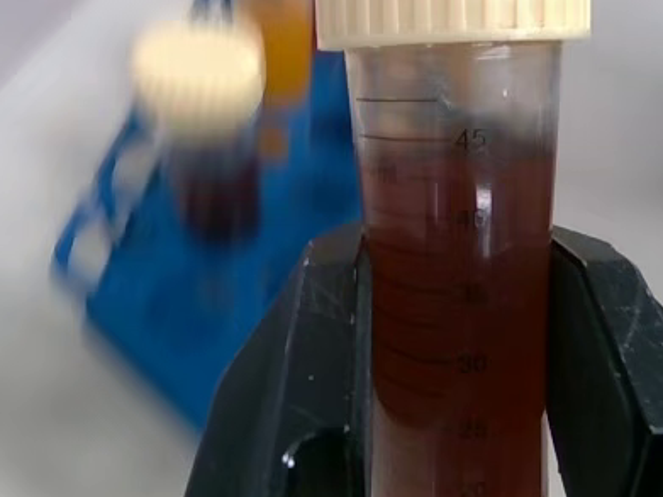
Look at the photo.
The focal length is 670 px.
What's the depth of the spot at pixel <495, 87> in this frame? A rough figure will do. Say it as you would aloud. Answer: Seven centimetres
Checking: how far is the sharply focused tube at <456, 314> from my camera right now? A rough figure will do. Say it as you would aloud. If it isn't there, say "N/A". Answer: Eight centimetres
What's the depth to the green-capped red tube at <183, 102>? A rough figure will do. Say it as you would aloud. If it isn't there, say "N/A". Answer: N/A
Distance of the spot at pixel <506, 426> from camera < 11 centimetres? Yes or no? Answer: Yes
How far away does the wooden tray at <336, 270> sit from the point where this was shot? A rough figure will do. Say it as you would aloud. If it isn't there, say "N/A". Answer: N/A
